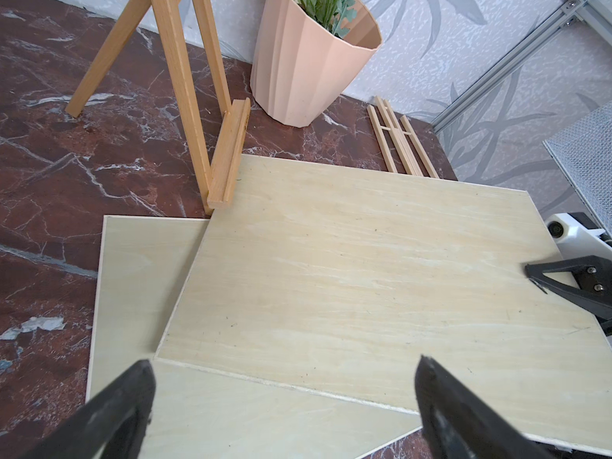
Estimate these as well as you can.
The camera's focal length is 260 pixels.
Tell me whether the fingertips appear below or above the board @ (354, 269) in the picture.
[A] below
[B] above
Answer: [A] below
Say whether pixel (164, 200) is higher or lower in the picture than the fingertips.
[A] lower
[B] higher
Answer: [B] higher
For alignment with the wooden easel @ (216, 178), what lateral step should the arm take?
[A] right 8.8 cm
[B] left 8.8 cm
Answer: [B] left 8.8 cm
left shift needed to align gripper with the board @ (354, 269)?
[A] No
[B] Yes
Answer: [A] No
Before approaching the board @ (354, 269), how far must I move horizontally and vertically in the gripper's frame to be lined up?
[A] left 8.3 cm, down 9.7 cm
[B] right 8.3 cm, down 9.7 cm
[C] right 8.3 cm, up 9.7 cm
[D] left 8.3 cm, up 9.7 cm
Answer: [B] right 8.3 cm, down 9.7 cm
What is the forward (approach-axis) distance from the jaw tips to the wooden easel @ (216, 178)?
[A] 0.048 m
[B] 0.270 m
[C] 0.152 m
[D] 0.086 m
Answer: [B] 0.270 m
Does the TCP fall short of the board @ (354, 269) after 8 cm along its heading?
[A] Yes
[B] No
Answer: [A] Yes
